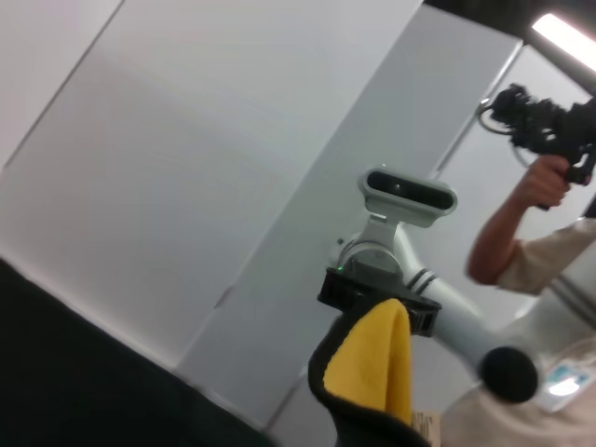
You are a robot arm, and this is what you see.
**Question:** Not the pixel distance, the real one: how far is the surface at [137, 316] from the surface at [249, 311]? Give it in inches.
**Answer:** About 7.1 in apart.

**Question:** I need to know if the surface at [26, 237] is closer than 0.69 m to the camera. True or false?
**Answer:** false

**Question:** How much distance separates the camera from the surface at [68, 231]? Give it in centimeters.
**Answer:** I'd estimate 91.9 cm.

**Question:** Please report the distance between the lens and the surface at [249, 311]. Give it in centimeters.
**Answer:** 95.1 cm or so.

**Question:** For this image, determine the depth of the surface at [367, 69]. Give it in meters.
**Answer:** 0.928 m, roughly.

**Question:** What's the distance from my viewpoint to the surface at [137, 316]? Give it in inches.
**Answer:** Somewhere near 36.4 in.

